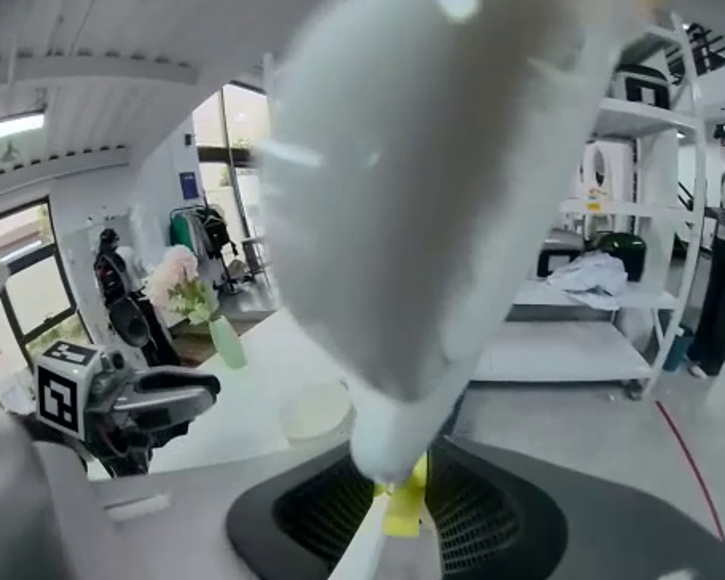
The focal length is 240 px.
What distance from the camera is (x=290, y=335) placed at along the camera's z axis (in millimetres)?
662

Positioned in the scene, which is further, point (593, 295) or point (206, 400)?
point (593, 295)

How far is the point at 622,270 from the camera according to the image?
0.709 m

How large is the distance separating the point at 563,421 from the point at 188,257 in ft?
5.064

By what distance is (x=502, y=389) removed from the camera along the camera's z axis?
1097 millimetres

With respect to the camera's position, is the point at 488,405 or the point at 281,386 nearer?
the point at 281,386

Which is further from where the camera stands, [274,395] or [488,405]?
[488,405]

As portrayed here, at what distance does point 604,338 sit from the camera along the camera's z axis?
39.44 inches

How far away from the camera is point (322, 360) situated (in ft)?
1.644

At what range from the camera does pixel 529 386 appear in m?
1.061

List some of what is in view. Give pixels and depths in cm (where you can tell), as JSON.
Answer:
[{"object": "cup", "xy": [314, 410], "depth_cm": 23.7}, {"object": "brush", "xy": [423, 209]}]

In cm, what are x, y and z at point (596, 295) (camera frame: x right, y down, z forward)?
(97.9, -1.1, 72.2)

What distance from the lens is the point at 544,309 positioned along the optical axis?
1.276 m

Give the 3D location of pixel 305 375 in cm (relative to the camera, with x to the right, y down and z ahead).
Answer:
(-11.9, 16.8, 46.2)

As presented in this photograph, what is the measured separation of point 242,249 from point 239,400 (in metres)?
4.597

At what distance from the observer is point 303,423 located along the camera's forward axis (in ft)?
0.727

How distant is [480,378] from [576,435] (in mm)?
576

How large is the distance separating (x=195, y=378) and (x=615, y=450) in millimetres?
1508
